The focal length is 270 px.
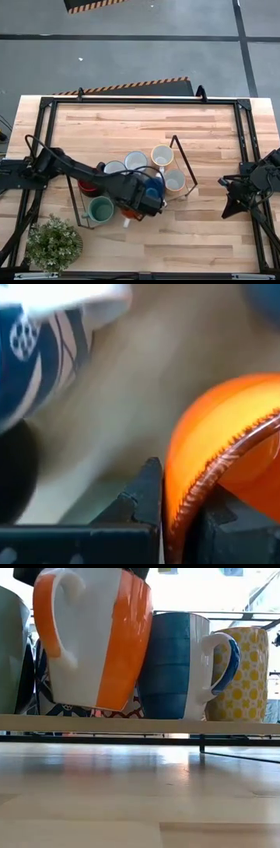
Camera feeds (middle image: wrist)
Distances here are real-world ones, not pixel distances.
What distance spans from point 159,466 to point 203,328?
95 millimetres

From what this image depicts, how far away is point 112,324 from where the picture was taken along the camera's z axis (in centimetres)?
16.2

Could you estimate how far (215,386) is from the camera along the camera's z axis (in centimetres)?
16.3

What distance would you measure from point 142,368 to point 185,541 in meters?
0.115

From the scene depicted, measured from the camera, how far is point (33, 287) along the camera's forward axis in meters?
0.070

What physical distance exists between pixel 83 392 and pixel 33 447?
52mm

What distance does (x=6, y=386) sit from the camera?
0.246 ft

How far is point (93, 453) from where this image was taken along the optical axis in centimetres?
18.9

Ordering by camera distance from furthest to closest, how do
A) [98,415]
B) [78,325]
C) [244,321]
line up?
[98,415]
[244,321]
[78,325]

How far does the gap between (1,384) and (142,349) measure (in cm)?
10.4

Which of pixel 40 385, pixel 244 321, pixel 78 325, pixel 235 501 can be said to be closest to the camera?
pixel 235 501

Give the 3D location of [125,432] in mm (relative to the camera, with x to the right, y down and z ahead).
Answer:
(-10, 5, 181)

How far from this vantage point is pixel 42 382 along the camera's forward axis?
94 millimetres

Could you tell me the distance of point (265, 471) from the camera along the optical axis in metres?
0.142

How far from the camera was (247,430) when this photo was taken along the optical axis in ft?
0.212

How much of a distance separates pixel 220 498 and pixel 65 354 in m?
0.076

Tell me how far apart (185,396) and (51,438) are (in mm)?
96

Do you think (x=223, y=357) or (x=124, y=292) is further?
(x=223, y=357)

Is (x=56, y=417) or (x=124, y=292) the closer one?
(x=124, y=292)

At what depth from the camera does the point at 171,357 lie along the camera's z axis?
6.38 inches

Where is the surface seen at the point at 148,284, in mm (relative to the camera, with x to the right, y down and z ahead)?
(5, -78, 153)

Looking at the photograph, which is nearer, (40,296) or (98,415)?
(40,296)

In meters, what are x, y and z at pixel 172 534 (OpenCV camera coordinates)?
(0.008, 0.028, 0.070)
